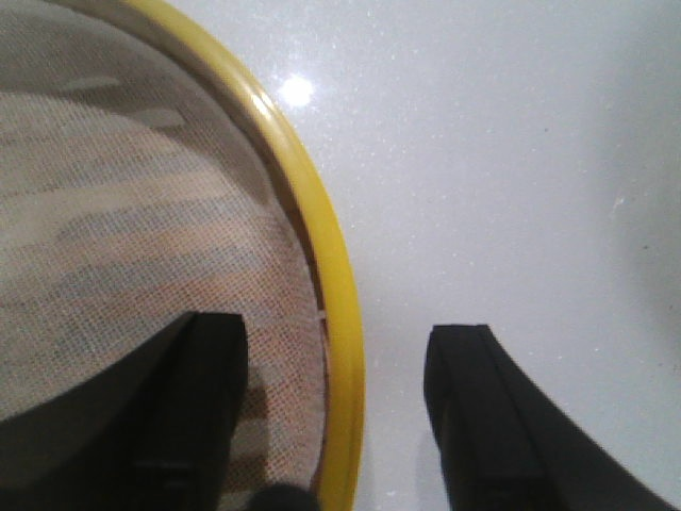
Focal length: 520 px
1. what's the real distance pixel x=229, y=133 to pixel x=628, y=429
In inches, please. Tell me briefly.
Roughly 6.0 inches.
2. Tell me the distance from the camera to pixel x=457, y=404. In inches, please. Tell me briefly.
Around 3.5 inches.
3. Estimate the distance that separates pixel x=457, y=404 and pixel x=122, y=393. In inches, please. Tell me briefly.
2.1 inches or so.
